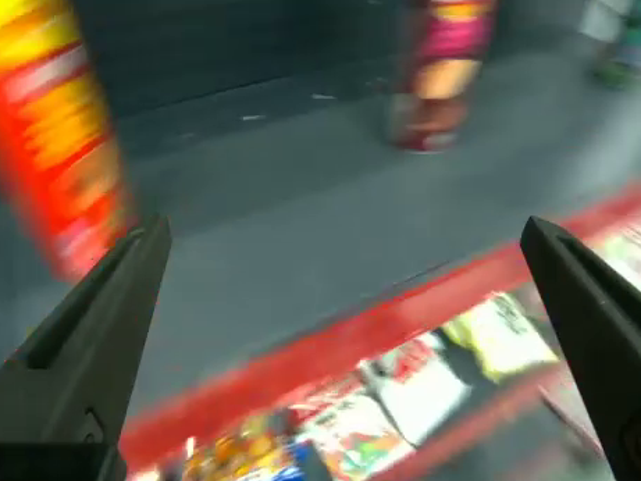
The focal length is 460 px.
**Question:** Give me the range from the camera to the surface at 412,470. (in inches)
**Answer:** ~25.4 inches

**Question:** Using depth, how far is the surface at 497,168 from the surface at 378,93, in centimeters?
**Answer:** ~19.4 centimeters

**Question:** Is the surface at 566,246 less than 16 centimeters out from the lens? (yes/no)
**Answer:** yes

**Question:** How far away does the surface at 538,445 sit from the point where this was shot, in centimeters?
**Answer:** ~107.0 centimeters

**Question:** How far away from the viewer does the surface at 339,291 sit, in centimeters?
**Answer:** ~33.7 centimeters

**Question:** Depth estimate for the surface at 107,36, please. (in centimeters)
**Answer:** ~40.4 centimeters

